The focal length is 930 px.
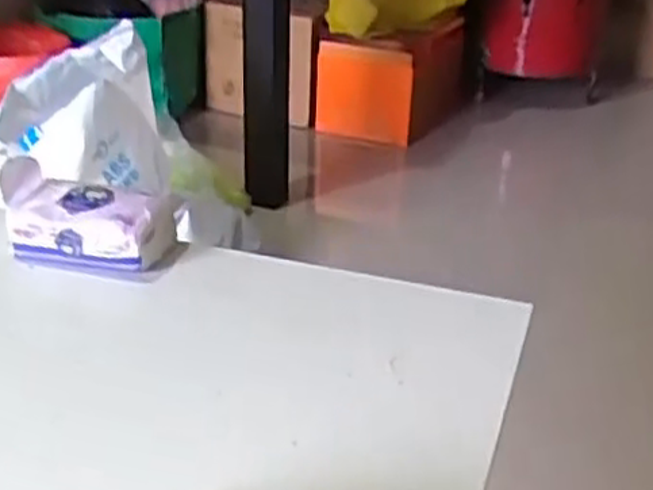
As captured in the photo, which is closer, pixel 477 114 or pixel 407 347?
pixel 407 347

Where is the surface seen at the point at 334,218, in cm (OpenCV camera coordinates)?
(2.0, -6.6, 232.2)

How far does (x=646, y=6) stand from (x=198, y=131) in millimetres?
1193

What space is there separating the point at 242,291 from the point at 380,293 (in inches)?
4.08

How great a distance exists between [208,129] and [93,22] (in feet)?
1.571

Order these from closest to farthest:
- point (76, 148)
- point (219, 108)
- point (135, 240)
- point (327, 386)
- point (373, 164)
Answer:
point (135, 240)
point (327, 386)
point (76, 148)
point (373, 164)
point (219, 108)

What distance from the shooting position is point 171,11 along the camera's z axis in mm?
2377

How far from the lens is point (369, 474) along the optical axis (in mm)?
794

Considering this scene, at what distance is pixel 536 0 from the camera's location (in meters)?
2.279

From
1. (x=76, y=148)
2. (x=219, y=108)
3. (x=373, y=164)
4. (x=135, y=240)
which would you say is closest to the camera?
(x=135, y=240)

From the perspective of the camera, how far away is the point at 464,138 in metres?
2.209

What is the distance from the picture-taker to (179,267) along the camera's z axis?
0.683 m

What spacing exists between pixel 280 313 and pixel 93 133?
2.732 ft

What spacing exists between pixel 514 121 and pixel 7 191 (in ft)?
6.297

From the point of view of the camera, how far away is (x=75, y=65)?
1541 mm

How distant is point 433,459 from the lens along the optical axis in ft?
2.578

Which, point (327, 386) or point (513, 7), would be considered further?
point (513, 7)

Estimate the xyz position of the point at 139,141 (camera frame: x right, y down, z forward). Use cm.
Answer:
(-32.7, -18.2, 161.7)

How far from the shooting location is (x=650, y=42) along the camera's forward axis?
7.933 ft

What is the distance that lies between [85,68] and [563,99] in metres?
1.412

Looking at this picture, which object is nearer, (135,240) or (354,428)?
(135,240)

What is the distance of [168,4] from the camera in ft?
7.843

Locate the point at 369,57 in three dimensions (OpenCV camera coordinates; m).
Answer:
(0.103, -0.448, 2.229)
